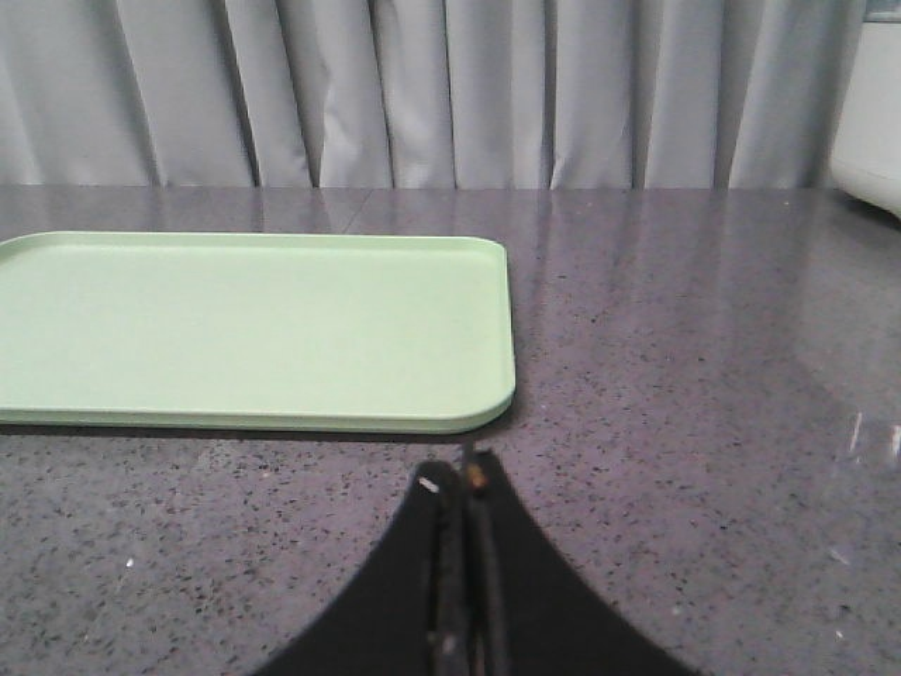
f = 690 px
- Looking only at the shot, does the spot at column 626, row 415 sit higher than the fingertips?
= yes
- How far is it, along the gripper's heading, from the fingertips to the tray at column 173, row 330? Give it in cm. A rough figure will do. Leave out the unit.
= 27
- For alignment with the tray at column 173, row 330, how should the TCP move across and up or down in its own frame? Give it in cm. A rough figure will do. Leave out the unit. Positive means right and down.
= -16, 7
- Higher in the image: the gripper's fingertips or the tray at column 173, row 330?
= the tray at column 173, row 330
